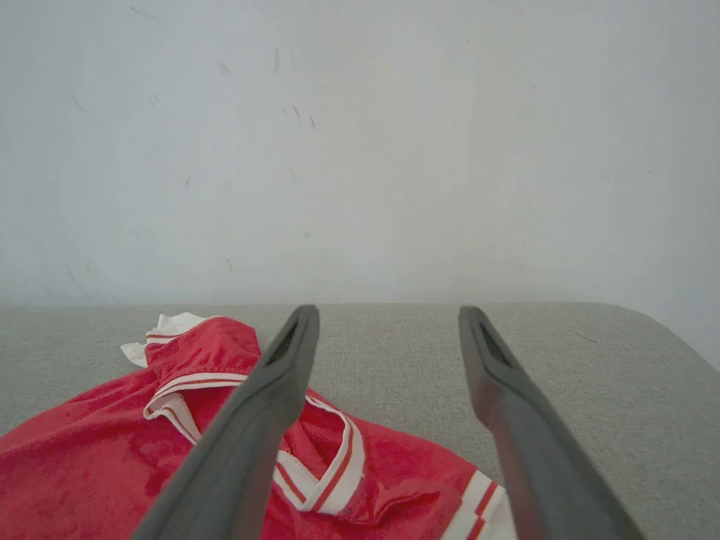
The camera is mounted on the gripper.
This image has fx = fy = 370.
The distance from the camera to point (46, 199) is 54.5 cm.
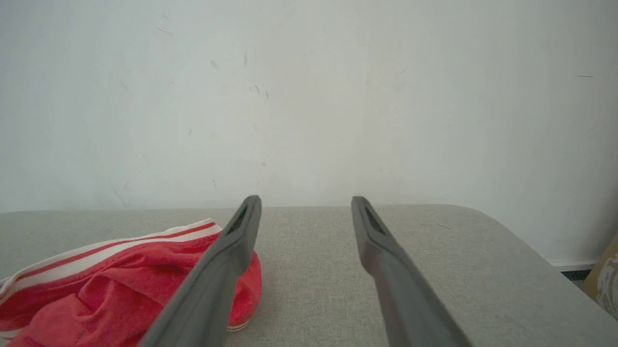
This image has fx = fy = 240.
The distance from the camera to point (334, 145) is 51.4 cm.
